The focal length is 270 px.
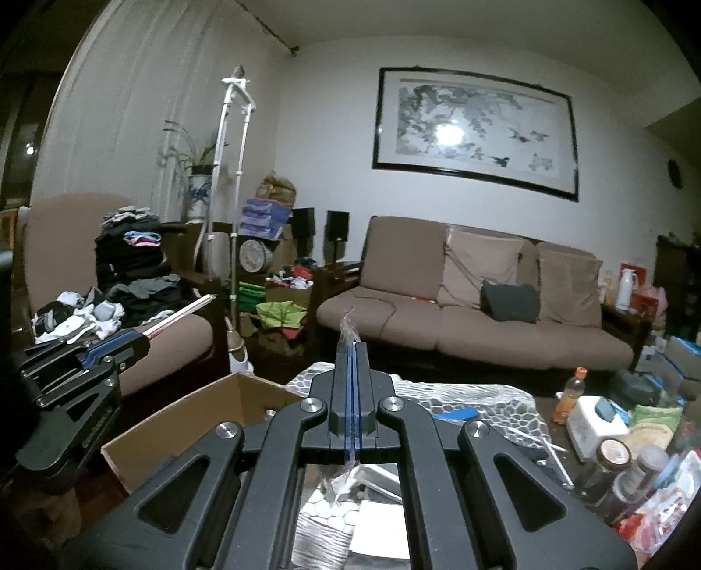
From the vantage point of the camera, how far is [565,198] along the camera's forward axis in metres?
1.516

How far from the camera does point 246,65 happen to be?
149.7cm

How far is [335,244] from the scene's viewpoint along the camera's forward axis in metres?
2.034

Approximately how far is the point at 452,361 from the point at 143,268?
4.545 feet

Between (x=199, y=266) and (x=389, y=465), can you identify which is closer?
(x=389, y=465)

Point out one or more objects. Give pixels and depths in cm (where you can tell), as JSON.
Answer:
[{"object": "tube", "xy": [184, 314]}, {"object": "cardboard box", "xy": [184, 421], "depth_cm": 30.9}, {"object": "orange-capped bottle", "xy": [572, 390]}, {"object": "clear plastic bag", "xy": [348, 327]}]

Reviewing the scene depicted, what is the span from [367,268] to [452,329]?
0.816 m

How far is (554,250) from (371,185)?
1.452m

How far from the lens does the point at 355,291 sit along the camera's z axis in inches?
65.42

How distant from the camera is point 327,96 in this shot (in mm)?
1978

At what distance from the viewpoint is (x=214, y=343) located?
963mm

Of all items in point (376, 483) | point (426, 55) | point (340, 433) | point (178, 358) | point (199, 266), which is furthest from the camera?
point (426, 55)

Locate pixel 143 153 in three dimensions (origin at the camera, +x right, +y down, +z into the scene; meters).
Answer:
(-1.098, -0.688, 1.019)

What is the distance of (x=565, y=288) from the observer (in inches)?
52.67

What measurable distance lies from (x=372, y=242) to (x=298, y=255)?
60.9 cm

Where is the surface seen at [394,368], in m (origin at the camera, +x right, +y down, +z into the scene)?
(0.232, 0.432, 1.286)

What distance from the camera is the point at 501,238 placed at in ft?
5.008

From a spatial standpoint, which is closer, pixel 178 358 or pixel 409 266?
pixel 178 358
